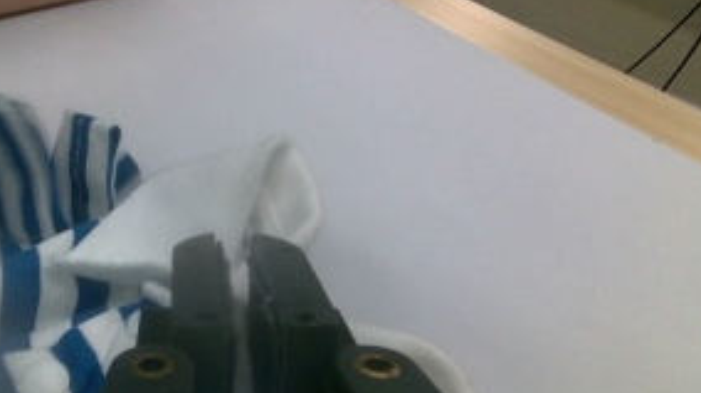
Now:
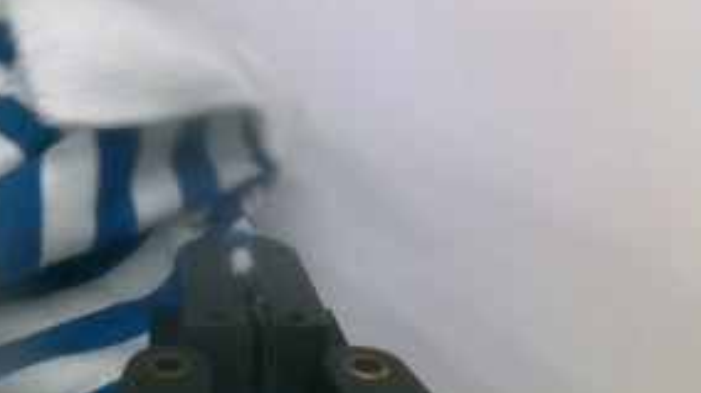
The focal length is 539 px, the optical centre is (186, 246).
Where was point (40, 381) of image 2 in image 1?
out of view
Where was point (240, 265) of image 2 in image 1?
on the gripper
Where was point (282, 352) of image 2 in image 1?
on the gripper
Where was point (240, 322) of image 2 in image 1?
on the gripper
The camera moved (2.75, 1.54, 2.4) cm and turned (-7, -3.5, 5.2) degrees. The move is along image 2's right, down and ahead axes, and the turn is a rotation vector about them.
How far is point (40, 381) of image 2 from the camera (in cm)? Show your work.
In image 1: out of view, so can't triangulate
Estimated depth ≈ 10.4 cm
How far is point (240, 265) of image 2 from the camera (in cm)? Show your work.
In image 1: it moves with the camera, so can't triangulate
Estimated depth ≈ 9.5 cm
